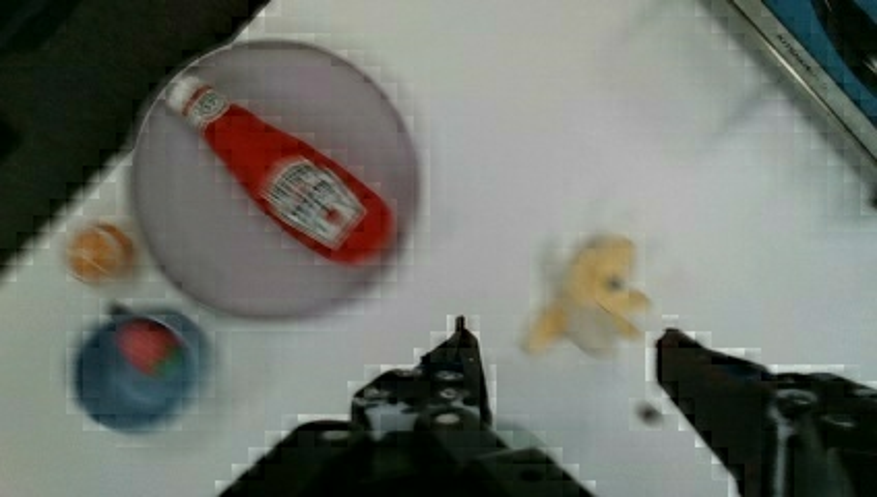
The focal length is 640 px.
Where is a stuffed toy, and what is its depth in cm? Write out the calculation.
Position in the image: (592, 295)
Endpoints: (585, 350), (588, 242)
Apparent span = sqrt((588 - 585)^2 + (350 - 242)^2) = 108 px
True span: about 9.6 cm
Depth = focal length * true span / apparent span = 640 * 9.6 / 108 = 56.9 cm
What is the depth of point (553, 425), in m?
0.567
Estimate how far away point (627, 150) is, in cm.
56.7
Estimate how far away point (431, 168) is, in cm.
56.7
